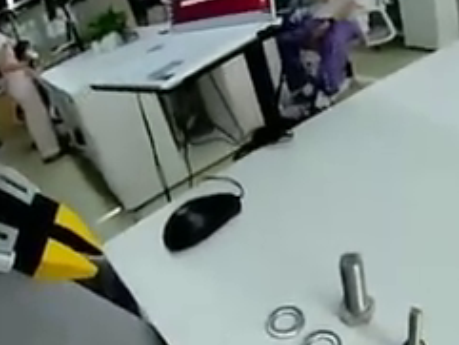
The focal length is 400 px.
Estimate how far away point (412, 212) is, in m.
0.418
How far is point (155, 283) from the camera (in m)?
0.460
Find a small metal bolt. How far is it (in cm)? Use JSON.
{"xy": [357, 307], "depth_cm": 32.3}
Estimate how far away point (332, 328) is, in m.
0.336
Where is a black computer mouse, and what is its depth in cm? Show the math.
Pixel: (204, 212)
Edges: (162, 238), (240, 198)
Span in the image = √((240 - 162)² + (238 - 198)²) = 88 px
Real span ≈ 11.1 cm
Distance = focal length · real span / span in the image = 400 · 11.1 / 88 = 50.5 cm
